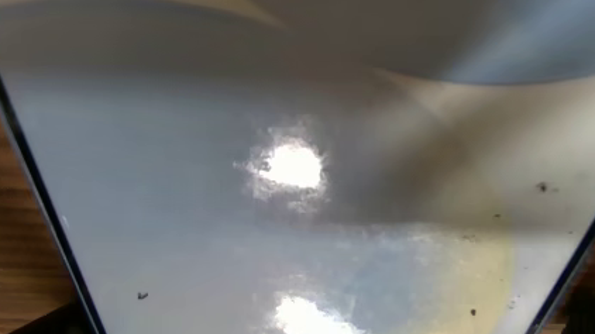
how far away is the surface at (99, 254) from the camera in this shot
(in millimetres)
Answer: 79 millimetres
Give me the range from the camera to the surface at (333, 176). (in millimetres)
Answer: 66 millimetres
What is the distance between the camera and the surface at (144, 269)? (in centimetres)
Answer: 8.1 centimetres
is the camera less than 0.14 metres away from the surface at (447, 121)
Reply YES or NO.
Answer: YES
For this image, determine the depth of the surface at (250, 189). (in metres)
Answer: 0.068 metres
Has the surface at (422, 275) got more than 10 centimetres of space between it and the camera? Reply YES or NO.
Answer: NO
